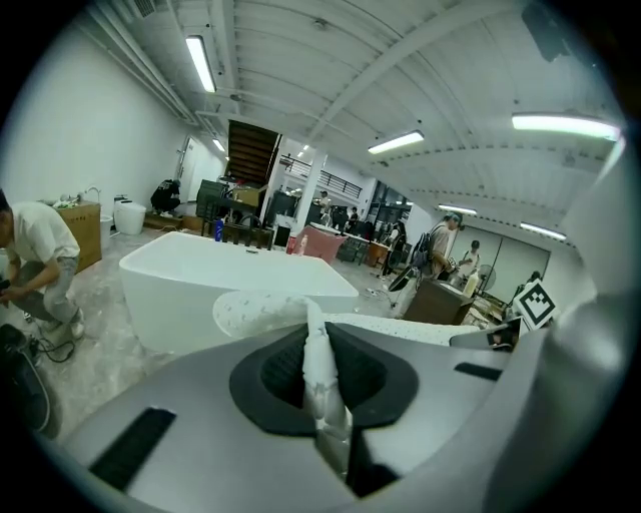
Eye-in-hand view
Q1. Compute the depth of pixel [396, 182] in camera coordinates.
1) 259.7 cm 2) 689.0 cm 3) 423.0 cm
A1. 3

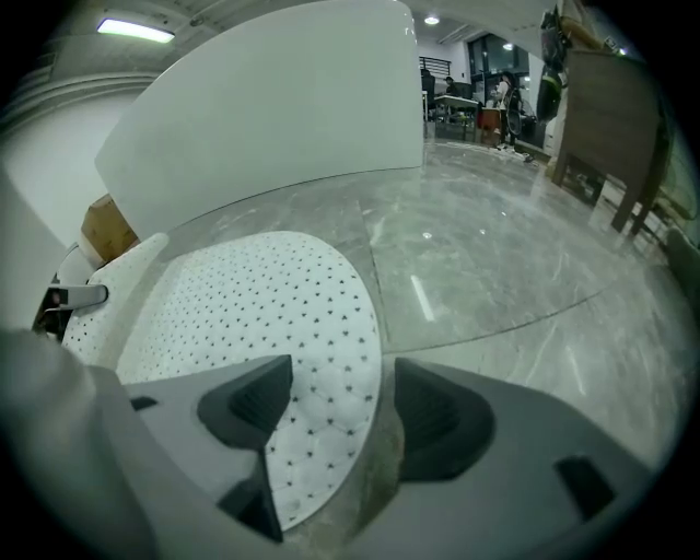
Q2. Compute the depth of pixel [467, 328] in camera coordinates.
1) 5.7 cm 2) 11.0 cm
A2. 2

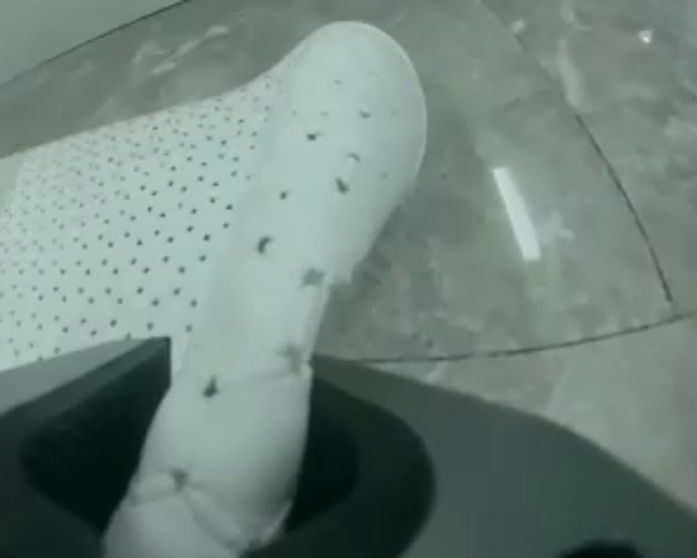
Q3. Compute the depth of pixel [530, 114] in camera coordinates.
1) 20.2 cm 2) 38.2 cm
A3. 1

